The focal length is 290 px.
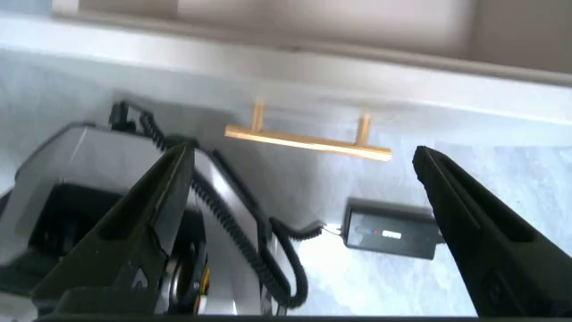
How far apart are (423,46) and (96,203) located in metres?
0.593

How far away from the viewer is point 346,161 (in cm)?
74.2

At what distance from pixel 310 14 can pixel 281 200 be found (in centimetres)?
51.8

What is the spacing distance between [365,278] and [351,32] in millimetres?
645

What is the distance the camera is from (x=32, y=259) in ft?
1.316

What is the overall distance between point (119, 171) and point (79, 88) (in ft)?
1.327

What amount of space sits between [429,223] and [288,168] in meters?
0.378

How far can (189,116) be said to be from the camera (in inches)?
29.29

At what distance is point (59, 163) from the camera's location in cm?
53.4

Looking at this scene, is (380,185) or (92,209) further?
(380,185)

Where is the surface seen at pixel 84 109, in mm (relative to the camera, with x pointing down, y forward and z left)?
(-133, 783, 539)

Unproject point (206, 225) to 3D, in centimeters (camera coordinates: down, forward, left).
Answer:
(11.6, 50.2, 13.4)

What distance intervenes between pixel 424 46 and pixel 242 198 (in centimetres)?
36.0

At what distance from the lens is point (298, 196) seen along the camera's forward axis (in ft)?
2.520

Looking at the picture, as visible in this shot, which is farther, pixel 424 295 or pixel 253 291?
pixel 424 295

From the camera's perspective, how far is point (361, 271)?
76.4 centimetres

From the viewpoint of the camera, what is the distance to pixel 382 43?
34.1cm

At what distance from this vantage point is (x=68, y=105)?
2.571 ft

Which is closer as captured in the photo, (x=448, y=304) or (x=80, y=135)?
(x=80, y=135)

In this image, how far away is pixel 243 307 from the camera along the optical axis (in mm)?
522

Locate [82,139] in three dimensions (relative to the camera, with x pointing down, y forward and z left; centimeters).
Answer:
(-3.4, 53.0, 36.8)
